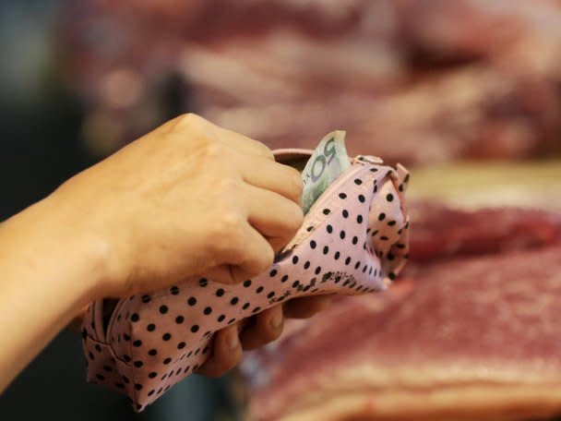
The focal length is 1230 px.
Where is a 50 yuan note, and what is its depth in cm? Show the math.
Location: (324, 167)
Endpoints: (303, 210), (343, 131)
Span in pixels = √((343 − 303)² + (210 − 131)²) = 89 px
True span ≈ 4.5 cm
Depth = focal length × true span / span in pixels = 1230 × 4.5 / 89 = 62.2 cm
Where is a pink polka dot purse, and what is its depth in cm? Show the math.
Location: (301, 269)
Endpoints: (88, 377), (403, 202)
Span in pixels = √((403 − 88)² + (377 − 202)²) = 360 px
True span ≈ 17.6 cm
Depth = focal length × true span / span in pixels = 1230 × 17.6 / 360 = 60.1 cm
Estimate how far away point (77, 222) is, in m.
0.537
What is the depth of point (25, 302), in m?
0.518
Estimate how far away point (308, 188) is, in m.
0.614
